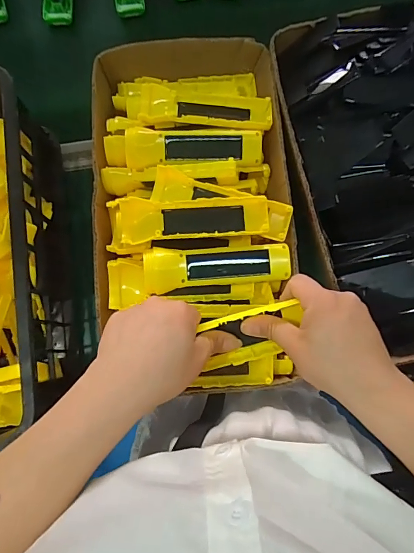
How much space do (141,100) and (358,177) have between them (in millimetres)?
286

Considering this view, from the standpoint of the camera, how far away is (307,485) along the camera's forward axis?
10.25 inches

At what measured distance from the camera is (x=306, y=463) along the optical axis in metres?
0.278

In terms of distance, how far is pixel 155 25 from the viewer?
624 mm

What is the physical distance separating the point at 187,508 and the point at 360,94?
1.542 feet

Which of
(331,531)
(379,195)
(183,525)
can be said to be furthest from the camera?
(379,195)

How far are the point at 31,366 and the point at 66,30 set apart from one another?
1.768ft

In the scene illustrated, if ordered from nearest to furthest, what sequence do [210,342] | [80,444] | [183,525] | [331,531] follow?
[183,525]
[331,531]
[80,444]
[210,342]

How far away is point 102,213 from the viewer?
467 millimetres

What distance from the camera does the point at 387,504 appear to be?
0.854ft

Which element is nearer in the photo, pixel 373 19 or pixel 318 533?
pixel 318 533

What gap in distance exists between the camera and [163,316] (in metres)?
0.291

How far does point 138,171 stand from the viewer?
48.1 centimetres

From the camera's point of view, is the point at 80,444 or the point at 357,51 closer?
the point at 80,444

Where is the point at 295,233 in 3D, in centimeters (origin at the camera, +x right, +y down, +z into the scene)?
(10.3, -5.0, 46.1)

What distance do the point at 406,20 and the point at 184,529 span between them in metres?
0.607

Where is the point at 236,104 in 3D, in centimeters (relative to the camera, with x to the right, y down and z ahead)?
(3.8, -22.2, 50.9)

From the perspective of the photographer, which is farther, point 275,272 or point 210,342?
point 275,272

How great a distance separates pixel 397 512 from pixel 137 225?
13.84 inches

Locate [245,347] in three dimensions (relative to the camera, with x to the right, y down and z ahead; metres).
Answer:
(0.034, 0.063, 0.350)

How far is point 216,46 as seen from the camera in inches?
19.91

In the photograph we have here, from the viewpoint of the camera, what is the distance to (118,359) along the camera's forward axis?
0.892ft

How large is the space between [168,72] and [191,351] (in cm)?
41.5
